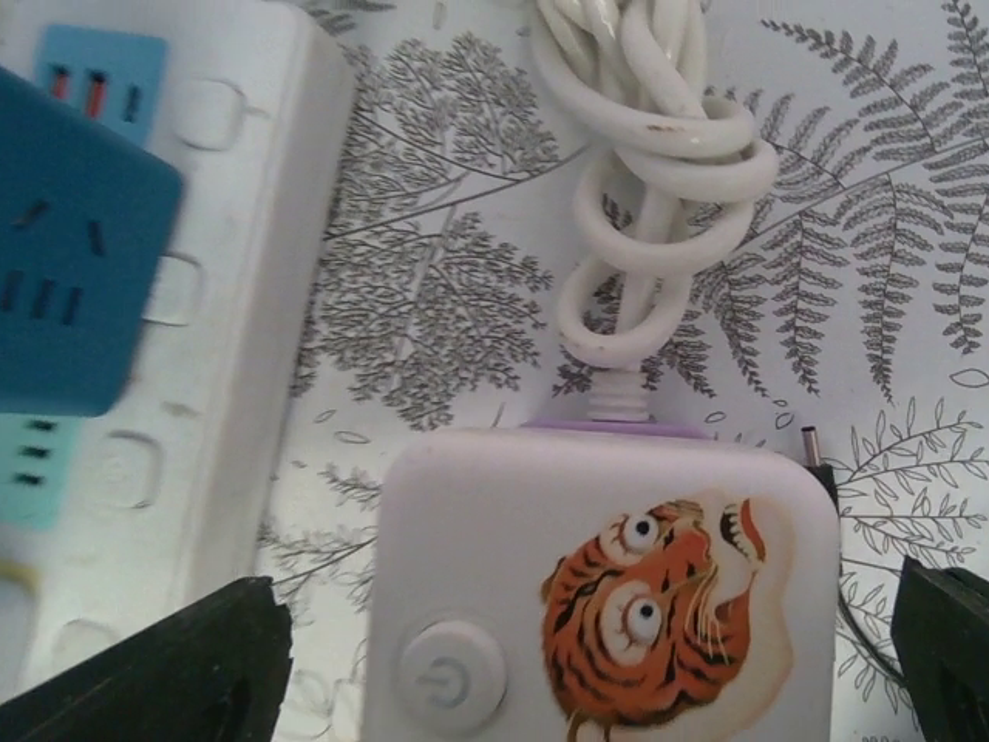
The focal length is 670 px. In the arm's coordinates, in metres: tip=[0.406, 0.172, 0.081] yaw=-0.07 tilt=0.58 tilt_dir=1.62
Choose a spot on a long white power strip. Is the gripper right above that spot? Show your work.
Long white power strip: pixel (149, 541)
Going straight down, the gripper lands at: (604, 612)
Gap right in the image ≈ -0.105 m
Gap up in the image ≈ 0.005 m
Image right, in the arm's axes = (cos(yaw), sin(yaw)) = (cos(-0.07), sin(-0.07)) = (0.998, -0.070)
Image up, in the arm's axes = (-sin(yaw), cos(yaw)) = (0.070, 0.998)
Move = gap right * image right + gap up * image up = -0.105 * (0.998, -0.070) + 0.005 * (0.070, 0.998) = (-0.104, 0.012) m
New position = tip + move = (0.406, 0.172) + (-0.104, 0.012) = (0.302, 0.184) m
Length of the move = sqrt((-0.104)^2 + 0.012^2) = 0.105 m
Lined up (within 0.02 m)? 0.105 >= 0.02, so no
